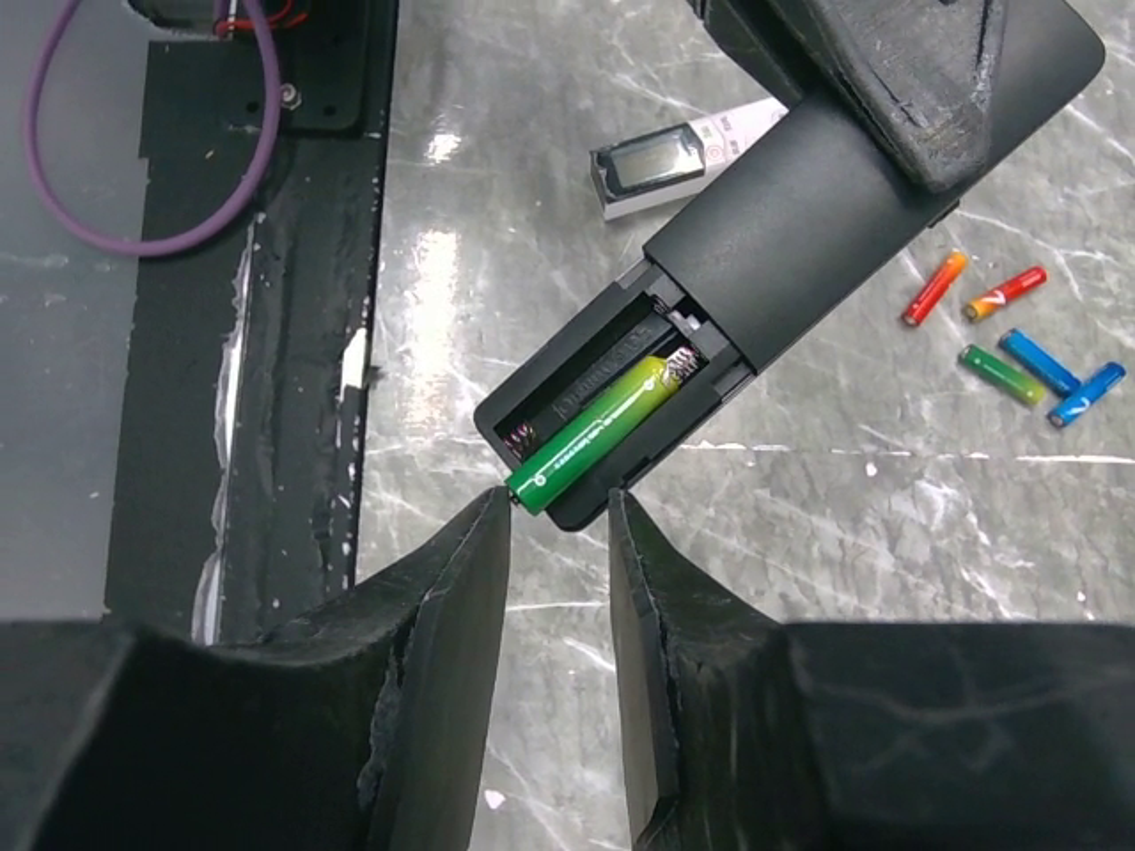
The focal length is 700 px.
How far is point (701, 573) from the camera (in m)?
0.10
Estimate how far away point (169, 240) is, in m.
0.35
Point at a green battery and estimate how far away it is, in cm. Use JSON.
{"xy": [644, 389], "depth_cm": 15.0}
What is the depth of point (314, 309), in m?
0.35
